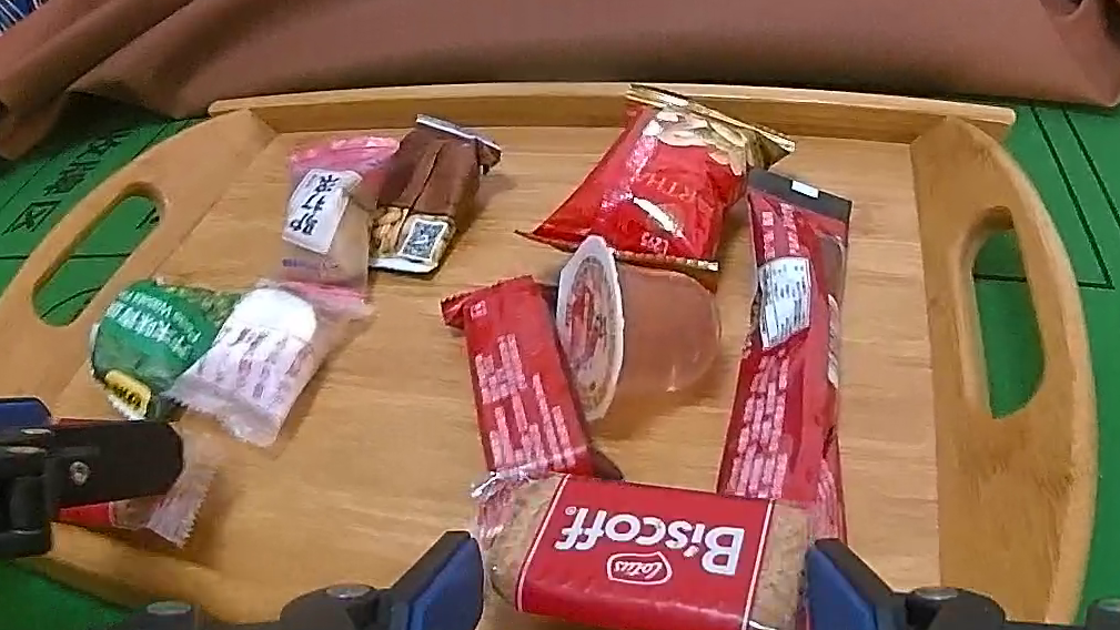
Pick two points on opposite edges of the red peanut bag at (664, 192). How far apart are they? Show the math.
Actual size ≈ 4.6 cm
Endpoints: (604, 154), (725, 231)
Apparent size = √((725 - 604)² + (231 - 154)²) = 143 px
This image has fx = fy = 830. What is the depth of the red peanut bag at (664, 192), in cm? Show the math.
Distance = focal length · actual size / apparent size = 830 · 4.6 / 143 = 26.7 cm
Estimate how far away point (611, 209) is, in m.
0.244
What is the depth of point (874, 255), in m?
0.266
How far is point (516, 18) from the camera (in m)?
0.387
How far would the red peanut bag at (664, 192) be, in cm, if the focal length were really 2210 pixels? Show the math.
Distance = focal length · actual size / apparent size = 2210 · 4.6 / 143 = 71.1 cm
